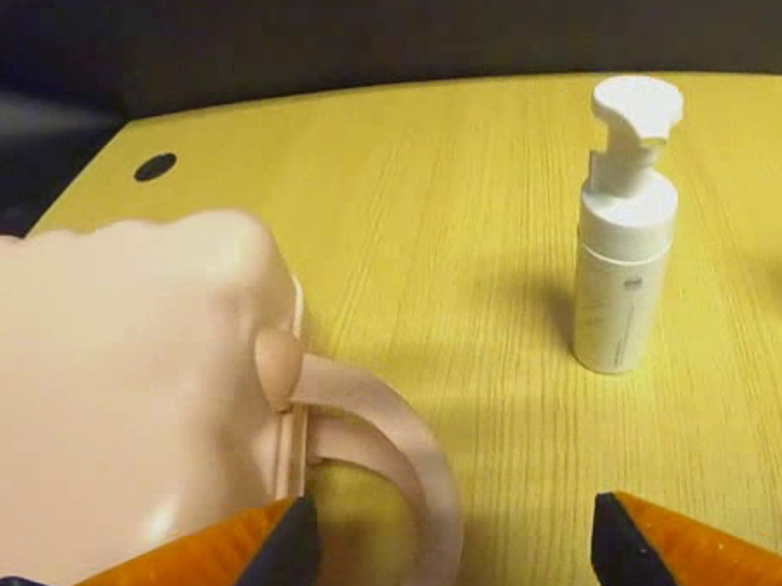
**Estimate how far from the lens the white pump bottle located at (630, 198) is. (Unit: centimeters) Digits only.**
23.1

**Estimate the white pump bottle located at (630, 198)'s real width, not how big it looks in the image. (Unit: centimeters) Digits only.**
4.1

